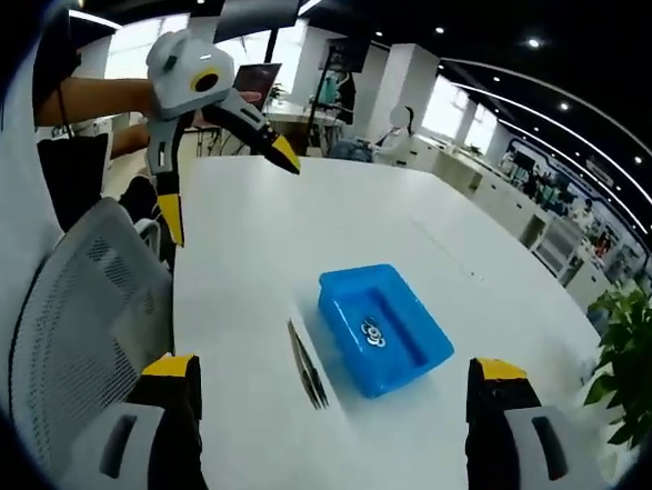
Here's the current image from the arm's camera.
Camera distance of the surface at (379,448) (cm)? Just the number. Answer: 17.7
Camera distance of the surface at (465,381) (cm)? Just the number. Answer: 25.5
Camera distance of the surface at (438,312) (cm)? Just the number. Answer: 36.2
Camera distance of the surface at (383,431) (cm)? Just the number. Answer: 19.4
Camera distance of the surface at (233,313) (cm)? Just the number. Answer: 28.5
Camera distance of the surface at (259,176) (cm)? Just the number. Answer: 64.8
